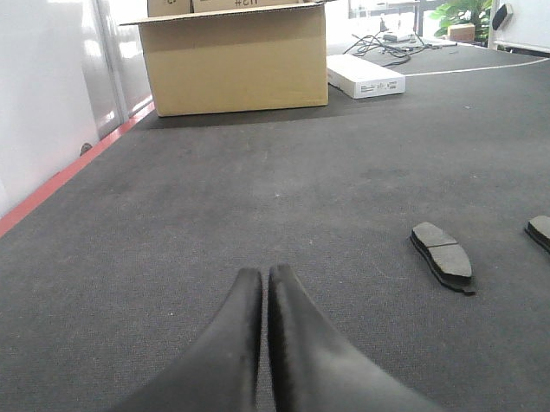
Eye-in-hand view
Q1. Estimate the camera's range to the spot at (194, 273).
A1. ~45.3 centimetres

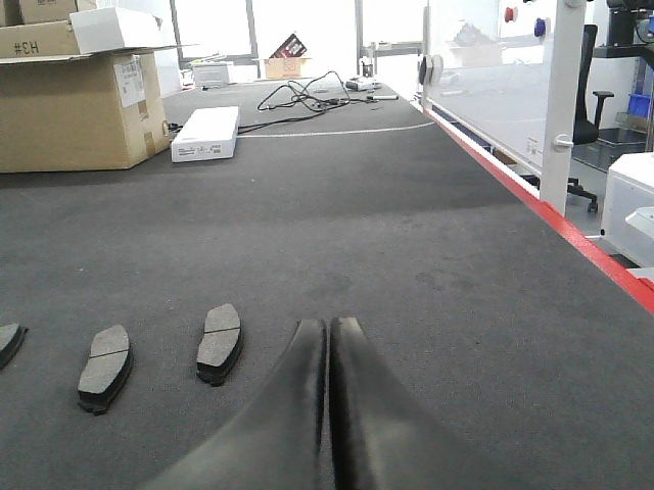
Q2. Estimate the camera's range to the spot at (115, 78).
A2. ~109.0 centimetres

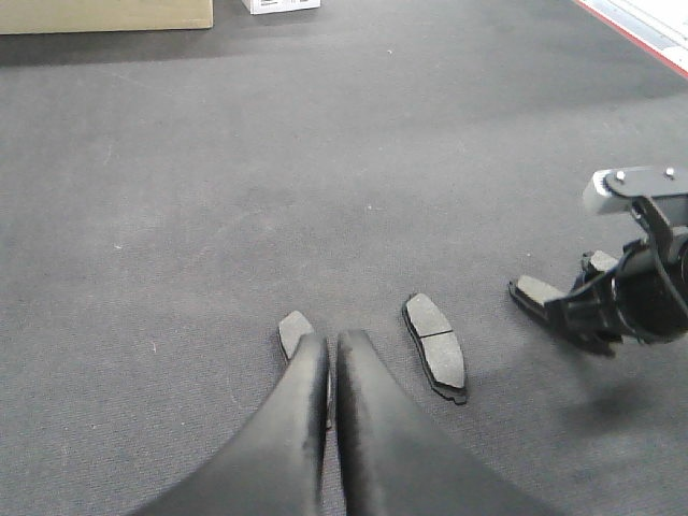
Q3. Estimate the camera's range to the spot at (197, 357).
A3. ~46.2 centimetres

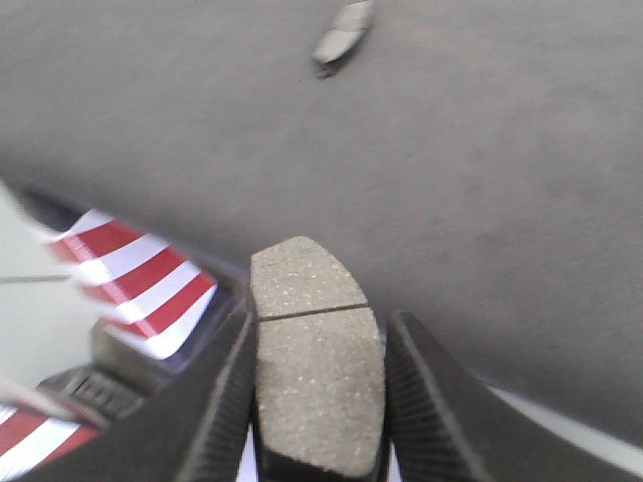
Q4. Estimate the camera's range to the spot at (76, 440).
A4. ~95.1 centimetres

